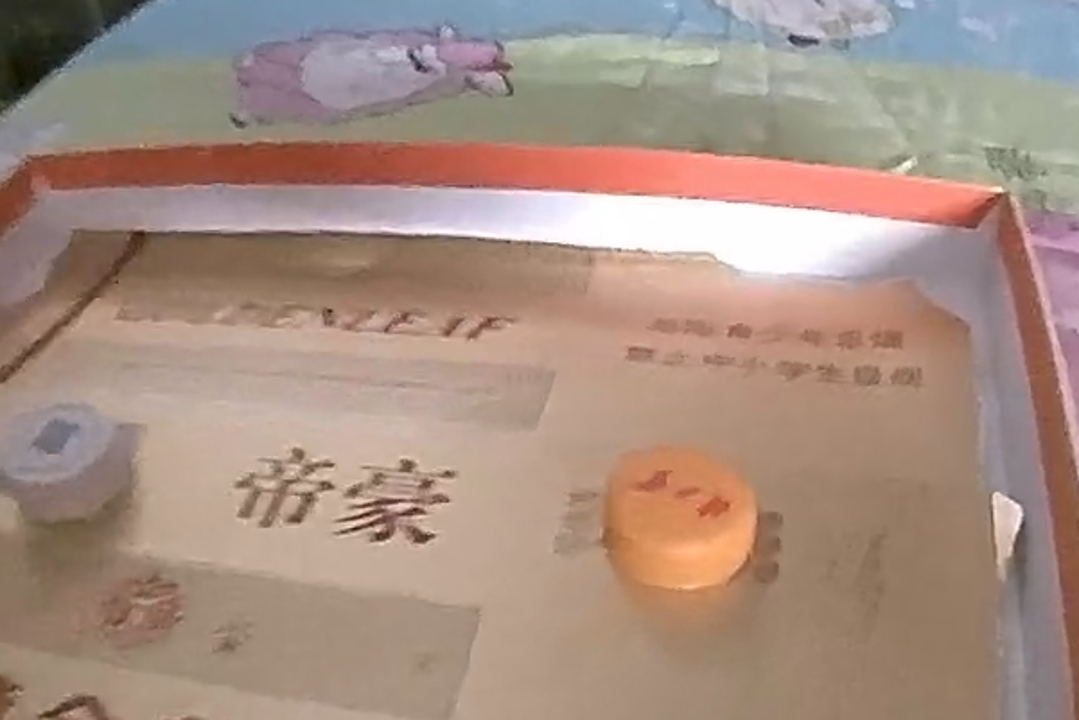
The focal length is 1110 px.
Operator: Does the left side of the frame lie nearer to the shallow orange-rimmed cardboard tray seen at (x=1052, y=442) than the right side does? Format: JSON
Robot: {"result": "no"}
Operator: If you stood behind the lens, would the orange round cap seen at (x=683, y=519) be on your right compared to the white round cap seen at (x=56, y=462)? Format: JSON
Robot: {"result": "yes"}
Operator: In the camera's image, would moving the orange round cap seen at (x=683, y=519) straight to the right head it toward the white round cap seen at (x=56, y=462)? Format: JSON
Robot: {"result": "no"}
